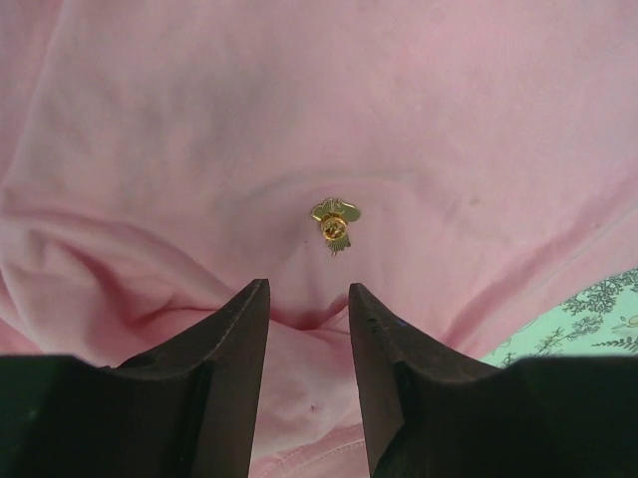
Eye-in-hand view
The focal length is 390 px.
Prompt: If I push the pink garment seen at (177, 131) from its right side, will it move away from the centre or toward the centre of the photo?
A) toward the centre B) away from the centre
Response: B

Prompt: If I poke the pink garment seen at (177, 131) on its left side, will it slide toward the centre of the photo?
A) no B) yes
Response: B

